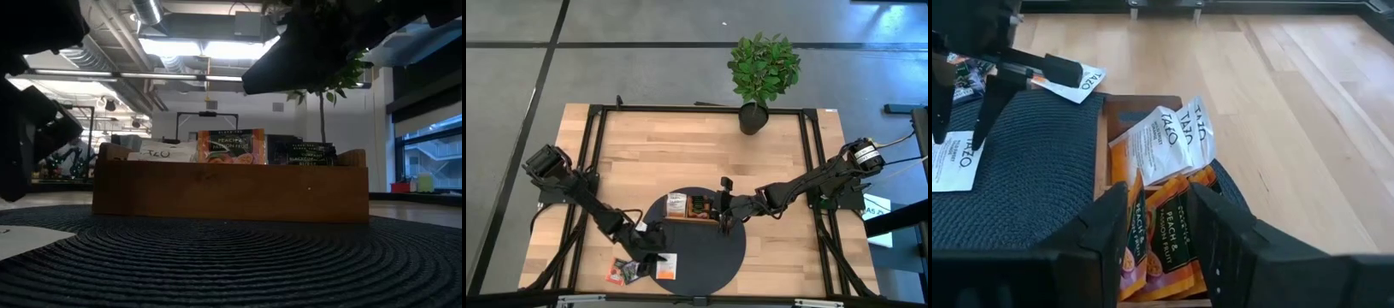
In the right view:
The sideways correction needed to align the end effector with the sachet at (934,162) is 20.4 centimeters left.
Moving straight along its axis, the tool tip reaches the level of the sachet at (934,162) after 14.8 centimeters.
